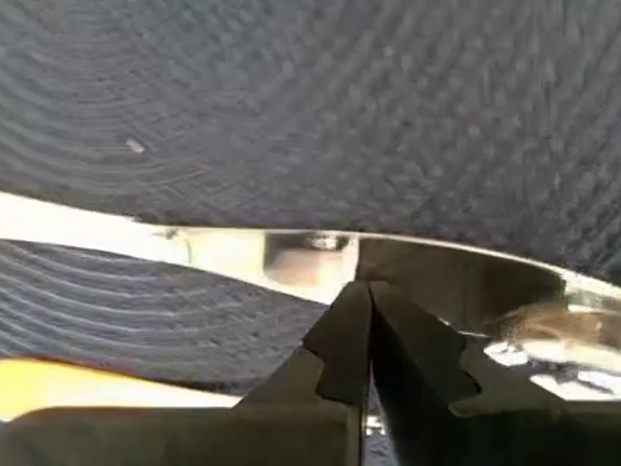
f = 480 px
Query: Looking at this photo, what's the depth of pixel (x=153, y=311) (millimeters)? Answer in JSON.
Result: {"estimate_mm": 132}
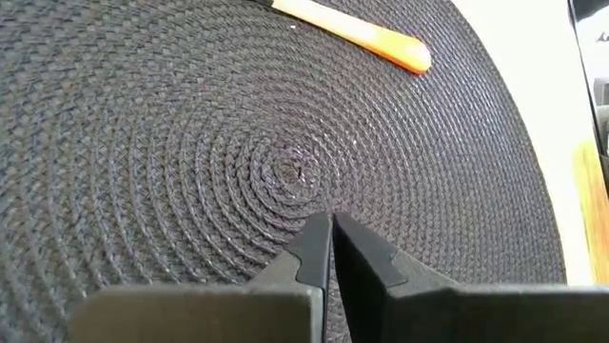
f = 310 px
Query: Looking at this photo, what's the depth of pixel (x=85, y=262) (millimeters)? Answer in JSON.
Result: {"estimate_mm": 87}
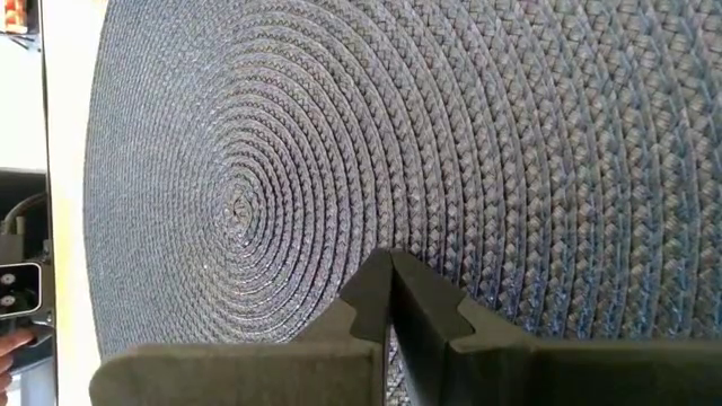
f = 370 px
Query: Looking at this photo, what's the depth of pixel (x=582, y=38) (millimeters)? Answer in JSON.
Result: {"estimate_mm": 80}
